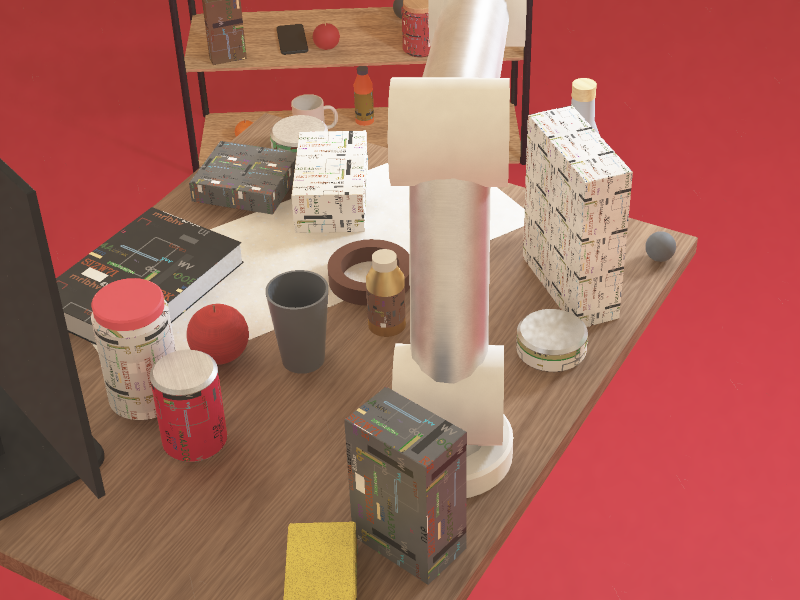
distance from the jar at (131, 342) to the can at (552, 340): 0.49 meters
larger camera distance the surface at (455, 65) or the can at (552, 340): The can at (552, 340)
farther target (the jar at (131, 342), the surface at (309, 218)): The surface at (309, 218)
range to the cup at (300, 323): 1.62 meters
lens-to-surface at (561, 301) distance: 1.75 meters
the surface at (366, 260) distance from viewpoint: 1.85 meters
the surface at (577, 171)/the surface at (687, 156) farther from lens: The surface at (687, 156)
